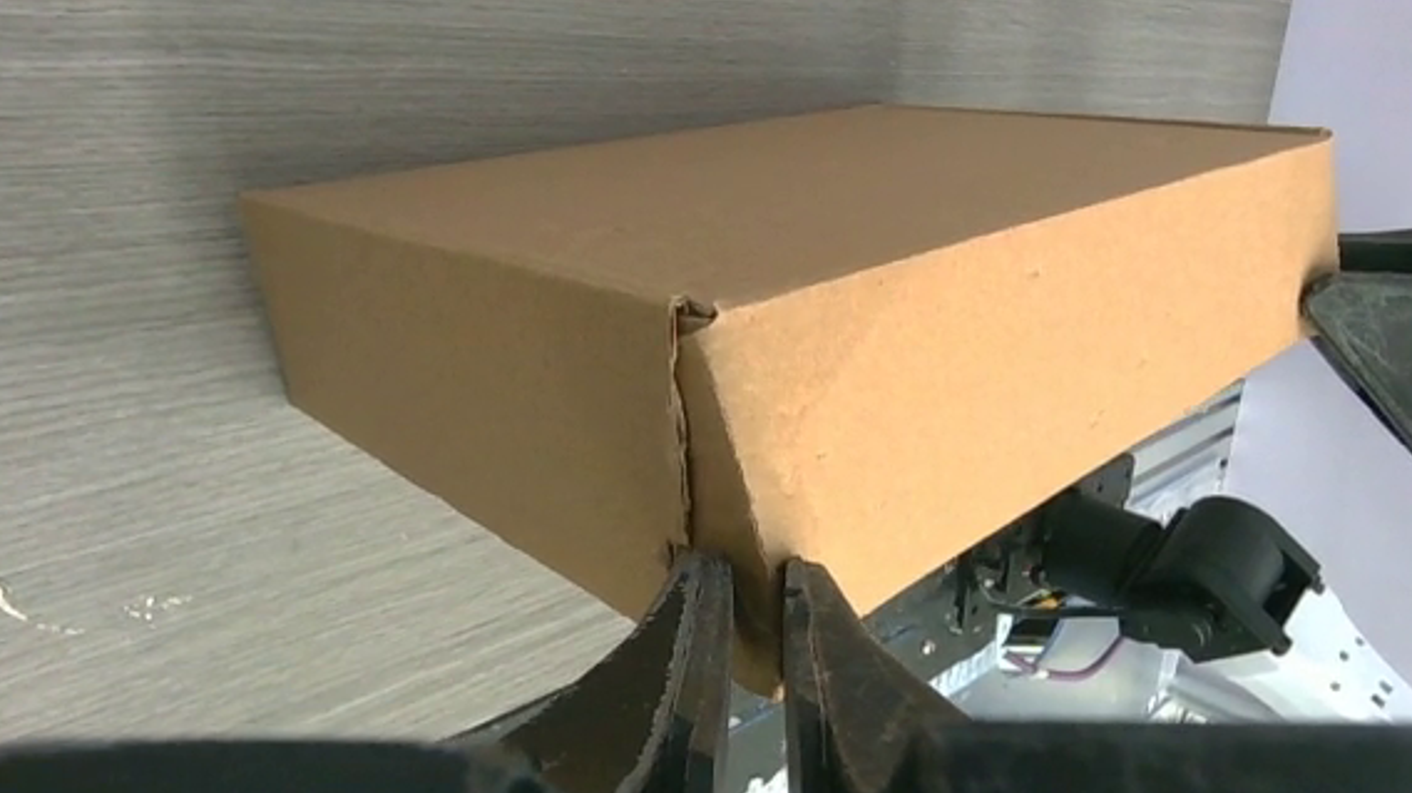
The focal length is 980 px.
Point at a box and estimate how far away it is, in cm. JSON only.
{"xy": [836, 339], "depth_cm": 15.2}
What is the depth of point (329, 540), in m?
0.29
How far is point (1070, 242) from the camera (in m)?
0.20
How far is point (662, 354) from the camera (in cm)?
14.0
